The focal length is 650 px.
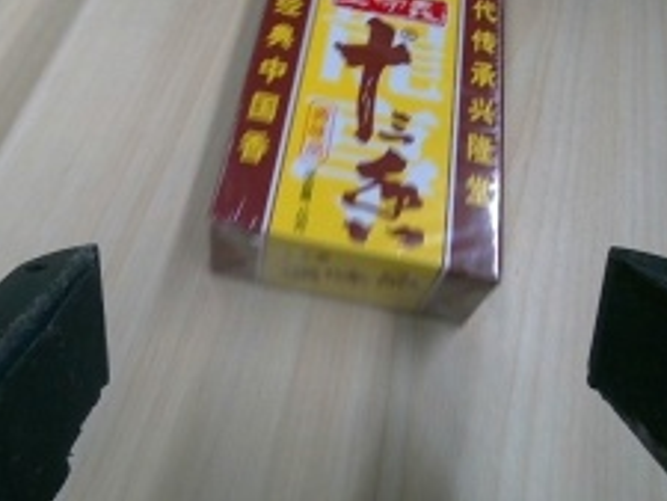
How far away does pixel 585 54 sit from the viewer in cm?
19.6

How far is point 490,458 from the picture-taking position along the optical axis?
0.14 meters

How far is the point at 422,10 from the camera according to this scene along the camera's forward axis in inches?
6.19

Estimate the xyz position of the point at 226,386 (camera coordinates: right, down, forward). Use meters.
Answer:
(-0.022, 0.028, 0.134)

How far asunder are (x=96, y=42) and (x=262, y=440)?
11.5cm

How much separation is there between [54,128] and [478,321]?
0.11m

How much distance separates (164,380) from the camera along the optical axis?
132 millimetres

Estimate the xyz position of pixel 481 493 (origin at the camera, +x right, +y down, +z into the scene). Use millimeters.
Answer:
(30, 49, 132)

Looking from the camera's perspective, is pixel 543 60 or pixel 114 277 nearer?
pixel 114 277

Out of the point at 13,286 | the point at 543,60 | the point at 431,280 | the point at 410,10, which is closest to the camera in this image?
the point at 13,286

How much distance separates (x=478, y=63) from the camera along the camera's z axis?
0.15 meters

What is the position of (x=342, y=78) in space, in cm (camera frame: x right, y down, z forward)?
(0.2, -3.8, 14.4)

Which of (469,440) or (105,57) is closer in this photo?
(469,440)

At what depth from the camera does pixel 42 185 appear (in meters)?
0.15

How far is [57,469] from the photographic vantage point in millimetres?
78

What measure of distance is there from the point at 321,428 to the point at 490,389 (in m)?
0.04

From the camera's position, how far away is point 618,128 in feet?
0.60

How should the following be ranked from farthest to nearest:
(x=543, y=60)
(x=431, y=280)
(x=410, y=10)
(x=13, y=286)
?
(x=543, y=60)
(x=410, y=10)
(x=431, y=280)
(x=13, y=286)

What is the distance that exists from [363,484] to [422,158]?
0.222ft

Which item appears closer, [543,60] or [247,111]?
[247,111]

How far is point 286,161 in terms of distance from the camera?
0.432 ft

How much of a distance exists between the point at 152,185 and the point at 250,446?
6.6cm
